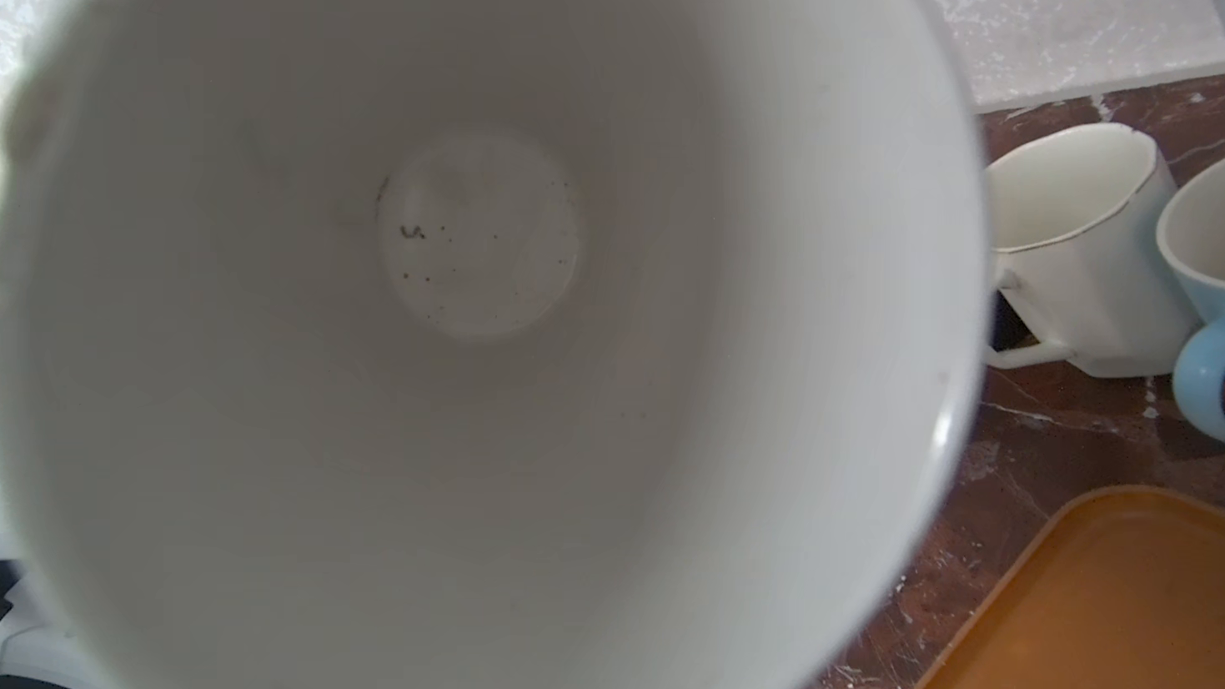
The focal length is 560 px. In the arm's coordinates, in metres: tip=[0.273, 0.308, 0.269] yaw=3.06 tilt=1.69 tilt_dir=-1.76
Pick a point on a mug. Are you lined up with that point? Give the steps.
Mug: at (1082, 190)
Going straight down, the gripper lands: below the picture
Offset right in the picture ≈ 0.227 m
Offset up in the picture ≈ 0.229 m
Picture right, in the arm's axes = (cos(yaw), sin(yaw)) = (cos(3.06), sin(3.06)) = (-0.997, 0.082)
Picture up, in the arm's axes = (-sin(yaw), cos(yaw)) = (-0.082, -0.997)
Move = offset right × picture right + offset up × picture up = 0.227 × (-0.997, 0.082) + 0.229 × (-0.082, -0.997) = (-0.245, -0.210) m
Goal = tip + move = (0.273, 0.308) + (-0.245, -0.210) = (0.028, 0.098) m
Length of the move = √((-0.245)² + (-0.210)²) = 0.323 m
Lined up (within 0.02 m)? 0.323 ≥ 0.02, so no
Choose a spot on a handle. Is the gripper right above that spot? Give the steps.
Handle: at (1210, 353)
Going straight down, the gripper lands: below the picture
Offset right in the picture ≈ 0.166 m
Offset up in the picture ≈ 0.109 m
Picture right, in the arm's axes = (cos(yaw), sin(yaw)) = (cos(3.06), sin(3.06)) = (-0.997, 0.082)
Picture up, in the arm's axes = (-sin(yaw), cos(yaw)) = (-0.082, -0.997)
Move = offset right × picture right + offset up × picture up = 0.166 × (-0.997, 0.082) + 0.109 × (-0.082, -0.997) = (-0.174, -0.095) m
Goal = tip + move = (0.273, 0.308) + (-0.174, -0.095) = (0.099, 0.213) m
Length of the move = √((-0.174)² + (-0.095)²) = 0.198 m
Lined up (within 0.02 m)? 0.198 ≥ 0.02, so no
